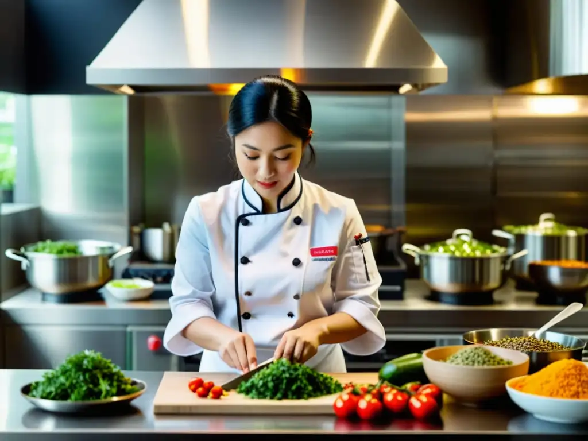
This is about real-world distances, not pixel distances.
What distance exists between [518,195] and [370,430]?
119 inches

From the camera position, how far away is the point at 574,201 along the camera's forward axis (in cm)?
462

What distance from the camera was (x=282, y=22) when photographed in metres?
3.43

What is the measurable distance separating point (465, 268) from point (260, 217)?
1.59 meters

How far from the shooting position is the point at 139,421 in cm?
194

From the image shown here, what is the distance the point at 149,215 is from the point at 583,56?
240 centimetres

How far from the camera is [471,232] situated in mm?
4488

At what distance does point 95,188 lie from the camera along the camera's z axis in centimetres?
446

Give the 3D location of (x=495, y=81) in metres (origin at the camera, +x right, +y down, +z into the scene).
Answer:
(1.07, -0.74, 4.50)

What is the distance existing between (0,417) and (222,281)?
30.6 inches

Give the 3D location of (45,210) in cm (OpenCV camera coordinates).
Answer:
(-132, -5, 448)

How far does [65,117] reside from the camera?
444 cm

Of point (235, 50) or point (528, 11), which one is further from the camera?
point (528, 11)

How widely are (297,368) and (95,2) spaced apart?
2991mm

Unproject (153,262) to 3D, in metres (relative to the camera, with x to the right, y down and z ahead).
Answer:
(-0.71, 0.21, 4.27)

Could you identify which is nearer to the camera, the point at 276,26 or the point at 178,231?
the point at 276,26

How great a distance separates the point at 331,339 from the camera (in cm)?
242

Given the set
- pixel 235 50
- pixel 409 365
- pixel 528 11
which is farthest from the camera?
pixel 528 11

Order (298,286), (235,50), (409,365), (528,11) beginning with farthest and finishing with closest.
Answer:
(528,11) → (235,50) → (298,286) → (409,365)

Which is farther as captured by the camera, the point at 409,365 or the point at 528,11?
the point at 528,11

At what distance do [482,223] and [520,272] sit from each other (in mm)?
521

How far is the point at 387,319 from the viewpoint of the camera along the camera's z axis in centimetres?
379

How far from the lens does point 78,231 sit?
14.7 feet
